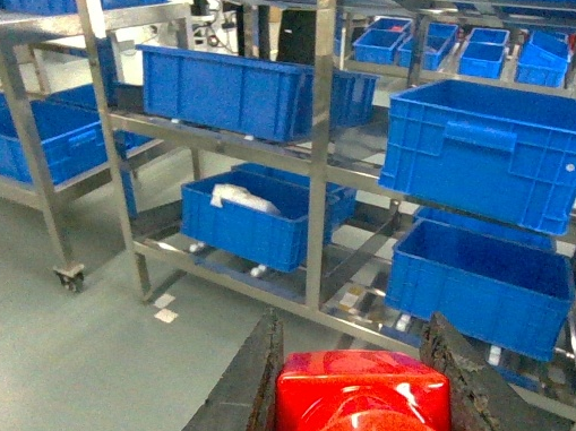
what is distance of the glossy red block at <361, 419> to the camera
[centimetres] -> Looks like 6.9 centimetres.
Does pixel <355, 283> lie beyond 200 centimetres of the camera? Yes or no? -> No.
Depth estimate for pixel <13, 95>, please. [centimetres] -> It's 128.7 centimetres away.
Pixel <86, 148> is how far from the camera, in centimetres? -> The camera is 158.0 centimetres from pixel <86, 148>.
